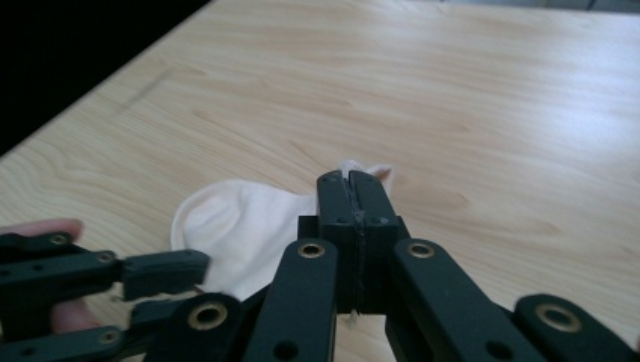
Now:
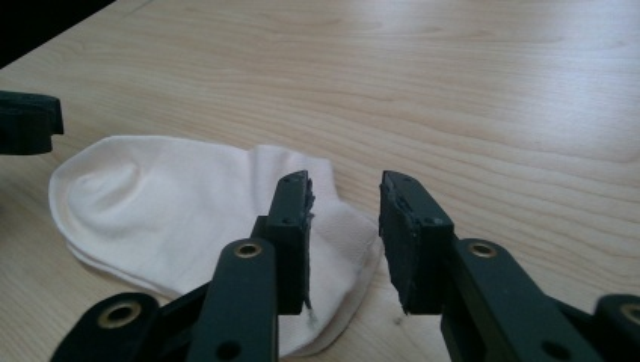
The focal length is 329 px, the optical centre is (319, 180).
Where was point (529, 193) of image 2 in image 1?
out of view
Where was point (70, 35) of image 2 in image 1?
[51, 135]
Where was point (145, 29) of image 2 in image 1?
[143, 142]
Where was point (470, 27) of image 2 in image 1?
[605, 236]
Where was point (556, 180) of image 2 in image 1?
out of view
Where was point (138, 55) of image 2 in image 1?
[133, 194]
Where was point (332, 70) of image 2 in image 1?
hidden
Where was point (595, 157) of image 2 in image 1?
out of view
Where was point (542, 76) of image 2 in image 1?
out of view
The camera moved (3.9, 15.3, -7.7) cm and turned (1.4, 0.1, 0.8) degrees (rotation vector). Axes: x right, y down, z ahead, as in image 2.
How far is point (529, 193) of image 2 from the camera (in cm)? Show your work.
In image 1: out of view, so can't triangulate
Depth by eye ≈ 15.8 cm
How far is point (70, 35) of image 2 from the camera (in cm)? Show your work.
In image 1: (51, 135)
Lens distortion: small
Without the rotation = (51, 135) rotated by (-1.4, -0.1, -0.8) degrees = (50, 147)
Disparity in y = 147 - 35 = 112 px
Pixels from centre = 147 - 180 = -33 px
Depth = (focal length × move down - pixels from centre × move ahead) / disparity = (329 × 15.3 - (-33) × (-7.7)) / 112 = (5033.7 - 254.1) / 112 = 4779.6 / 112 = 42.7 cm
